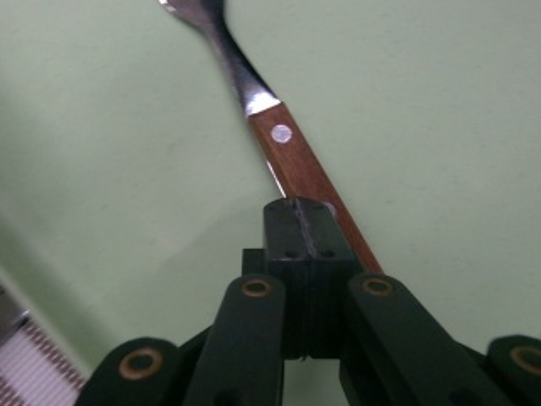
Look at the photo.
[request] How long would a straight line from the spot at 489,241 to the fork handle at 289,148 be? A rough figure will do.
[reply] 83 millimeters
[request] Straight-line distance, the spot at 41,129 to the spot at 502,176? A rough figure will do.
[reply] 178 millimeters
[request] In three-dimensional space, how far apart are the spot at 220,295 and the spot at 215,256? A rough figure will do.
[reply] 13 millimeters
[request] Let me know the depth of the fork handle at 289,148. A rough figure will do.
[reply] 126 millimeters
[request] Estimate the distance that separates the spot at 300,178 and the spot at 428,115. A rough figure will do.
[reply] 72 millimeters
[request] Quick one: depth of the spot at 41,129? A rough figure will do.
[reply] 133 millimeters
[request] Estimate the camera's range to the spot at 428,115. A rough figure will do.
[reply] 150 millimeters
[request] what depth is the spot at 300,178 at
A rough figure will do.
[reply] 114 millimeters
